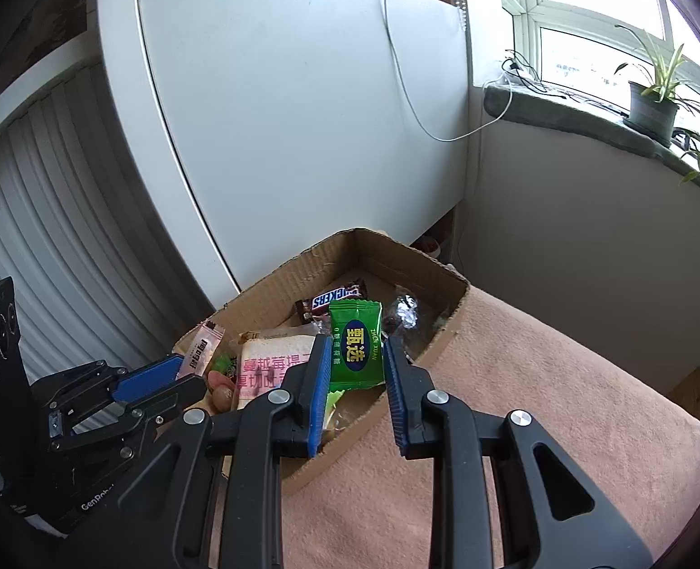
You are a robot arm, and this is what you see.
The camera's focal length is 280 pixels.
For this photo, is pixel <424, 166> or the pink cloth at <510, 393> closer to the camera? the pink cloth at <510, 393>
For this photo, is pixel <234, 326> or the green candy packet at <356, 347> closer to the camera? the green candy packet at <356, 347>
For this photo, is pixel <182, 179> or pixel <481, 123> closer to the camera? pixel <182, 179>
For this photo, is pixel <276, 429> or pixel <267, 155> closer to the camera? pixel <276, 429>
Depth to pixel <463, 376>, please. approximately 0.242 meters
